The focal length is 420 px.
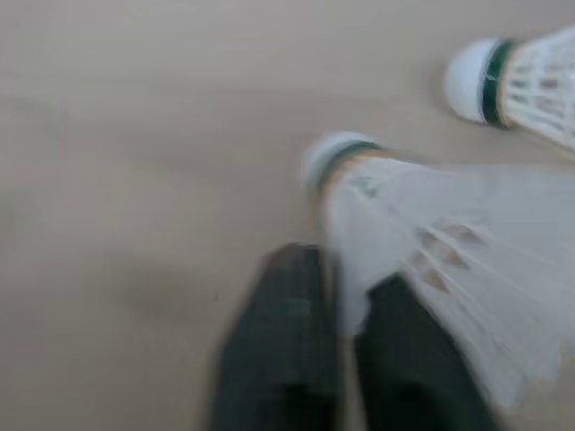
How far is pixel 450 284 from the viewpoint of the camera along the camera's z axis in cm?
9.3

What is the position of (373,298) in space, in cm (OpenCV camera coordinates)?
(1.6, 1.5, 7.5)

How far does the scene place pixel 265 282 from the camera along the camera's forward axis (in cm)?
6.9

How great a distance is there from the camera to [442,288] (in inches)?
3.62

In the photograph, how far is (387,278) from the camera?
0.276ft

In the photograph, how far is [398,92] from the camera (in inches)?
5.36

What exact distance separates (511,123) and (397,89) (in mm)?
36

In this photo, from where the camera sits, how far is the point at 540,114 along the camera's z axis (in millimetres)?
118

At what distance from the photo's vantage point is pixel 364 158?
0.117 m

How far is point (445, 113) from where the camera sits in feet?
0.427

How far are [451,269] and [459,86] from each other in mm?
62

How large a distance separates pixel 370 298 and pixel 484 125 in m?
0.080

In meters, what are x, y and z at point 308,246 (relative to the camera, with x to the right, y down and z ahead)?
(0.005, 0.007, 0.092)

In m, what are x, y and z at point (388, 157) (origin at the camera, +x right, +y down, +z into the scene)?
(0.028, -0.016, 0.116)

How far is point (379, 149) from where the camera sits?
4.73 inches
